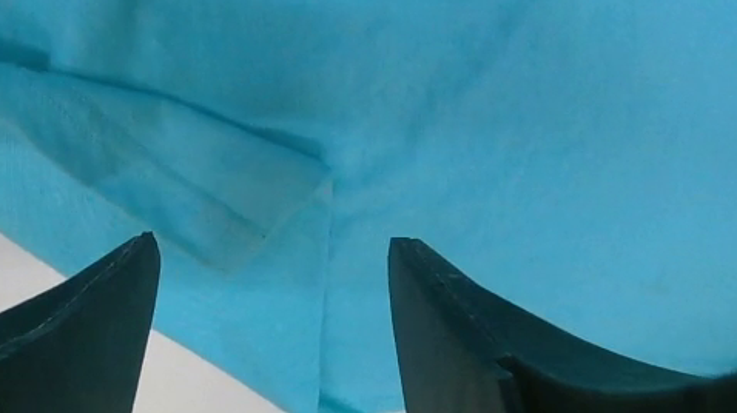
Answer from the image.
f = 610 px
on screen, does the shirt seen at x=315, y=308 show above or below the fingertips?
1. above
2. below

2

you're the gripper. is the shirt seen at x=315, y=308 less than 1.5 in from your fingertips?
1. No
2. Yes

1

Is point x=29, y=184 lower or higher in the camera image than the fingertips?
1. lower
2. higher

2

